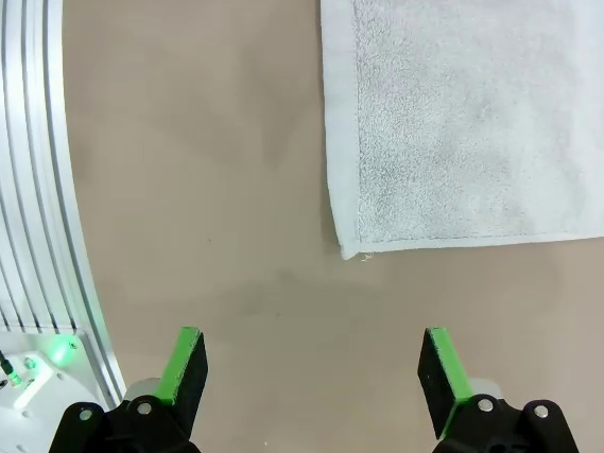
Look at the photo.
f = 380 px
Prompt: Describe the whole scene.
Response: A white, textured cloth with a stitched border lies at the upper right of a plain tan surface. Black gripper fingers with green pads reach in from the bottom edge. On the left is a curved, ridged silvery structure, with a glowing green light on a white part below it.

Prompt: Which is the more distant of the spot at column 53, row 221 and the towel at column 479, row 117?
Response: The spot at column 53, row 221 is further away.

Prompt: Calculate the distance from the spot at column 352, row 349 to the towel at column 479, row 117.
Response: My estimate is 17.1 centimetres.

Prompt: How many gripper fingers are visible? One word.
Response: Two

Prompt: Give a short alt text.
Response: White cloth on a tan surface

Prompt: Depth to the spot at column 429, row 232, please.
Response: Its depth is about 22.6 centimetres.

